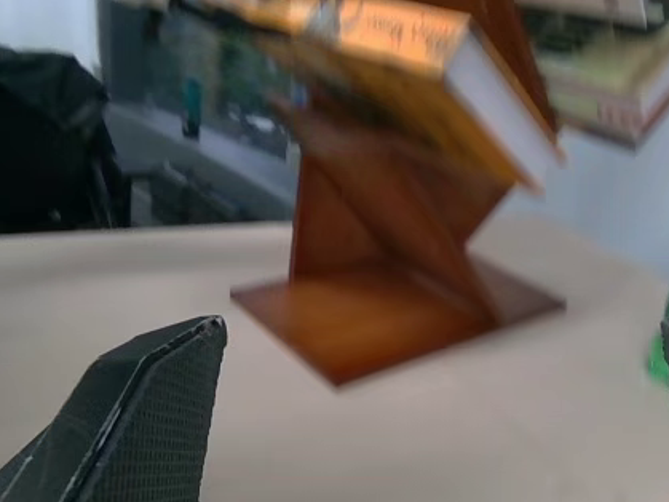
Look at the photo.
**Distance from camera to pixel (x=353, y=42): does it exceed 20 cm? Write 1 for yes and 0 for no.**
1

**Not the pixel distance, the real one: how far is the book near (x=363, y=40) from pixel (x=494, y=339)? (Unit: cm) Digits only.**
31.7

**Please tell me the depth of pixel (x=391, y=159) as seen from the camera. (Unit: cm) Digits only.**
43.5

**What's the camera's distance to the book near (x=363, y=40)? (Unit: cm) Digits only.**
32.5

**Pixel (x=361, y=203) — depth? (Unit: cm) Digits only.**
57.7

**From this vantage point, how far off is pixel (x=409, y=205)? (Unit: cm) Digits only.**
48.2

